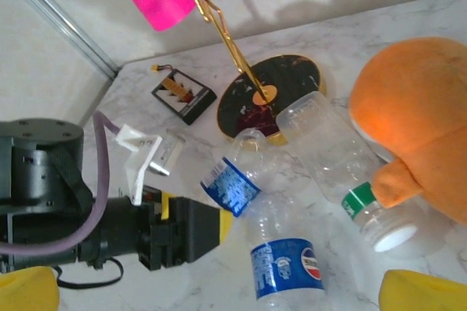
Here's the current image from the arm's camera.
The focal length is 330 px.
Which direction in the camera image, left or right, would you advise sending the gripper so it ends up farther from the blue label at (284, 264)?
left
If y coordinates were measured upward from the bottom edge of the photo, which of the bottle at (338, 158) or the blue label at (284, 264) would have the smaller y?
the blue label
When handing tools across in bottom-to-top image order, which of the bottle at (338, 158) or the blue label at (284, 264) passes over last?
the bottle
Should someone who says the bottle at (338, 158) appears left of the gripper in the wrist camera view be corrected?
yes
